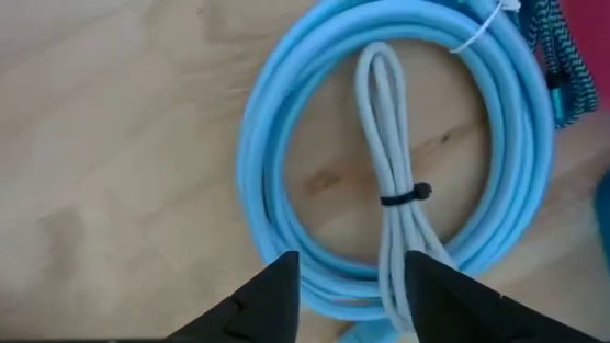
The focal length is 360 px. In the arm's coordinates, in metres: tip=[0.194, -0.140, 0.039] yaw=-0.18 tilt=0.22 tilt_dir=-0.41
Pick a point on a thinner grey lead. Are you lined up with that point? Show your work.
Thinner grey lead: at (395, 208)
Going straight down, the gripper lands at: (318, 203)
Gap right in the image: about 0.024 m
Gap up in the image: about 0.005 m
Image right, in the arm's axes = (cos(yaw), sin(yaw)) = (cos(-0.18), sin(-0.18)) = (0.984, -0.179)
Image up, in the arm's axes = (-sin(yaw), cos(yaw)) = (0.179, 0.984)
Move = gap right * image right + gap up * image up = 0.024 * (0.984, -0.179) + 0.005 * (0.179, 0.984) = (0.025, 0.001) m
Target = tip + move = (0.194, -0.140) + (0.025, 0.001) = (0.219, -0.139) m
Distance to move = sqrt(0.025^2 + 0.001^2) = 0.025 m
Lined up (within 0.02 m)? 0.025 >= 0.02, so no
